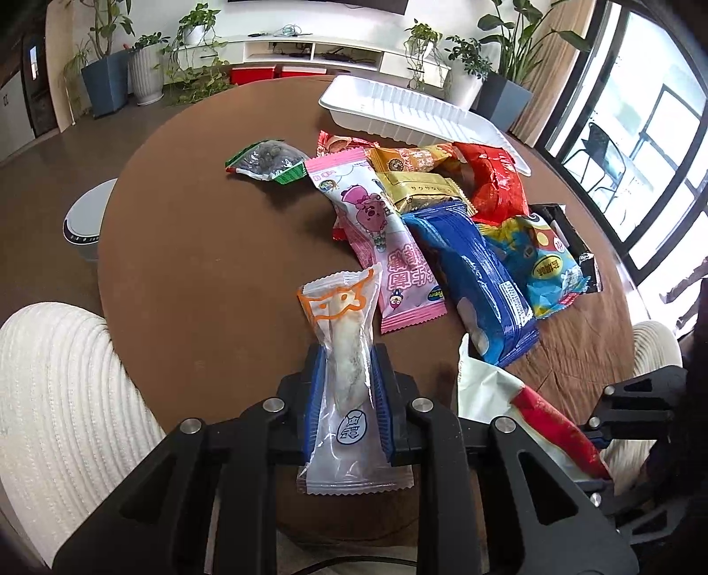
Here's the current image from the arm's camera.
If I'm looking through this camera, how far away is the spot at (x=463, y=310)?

Maybe 15.4 centimeters.

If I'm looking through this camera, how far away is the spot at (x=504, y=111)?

Maybe 160.5 centimeters.

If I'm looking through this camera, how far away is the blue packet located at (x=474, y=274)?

Maybe 14.2 centimeters.

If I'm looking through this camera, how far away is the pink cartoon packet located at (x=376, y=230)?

Maybe 15.2 centimeters.

